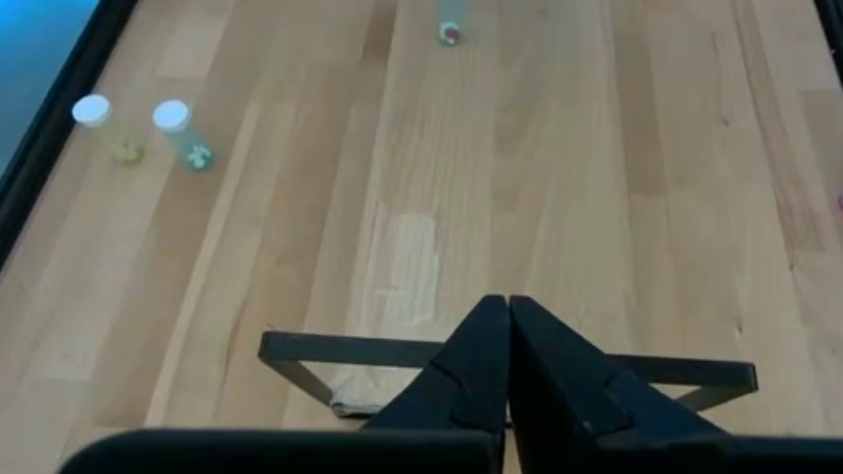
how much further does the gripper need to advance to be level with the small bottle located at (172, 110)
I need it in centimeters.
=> ~32.9cm
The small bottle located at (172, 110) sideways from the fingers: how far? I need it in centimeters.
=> left: 22.9cm
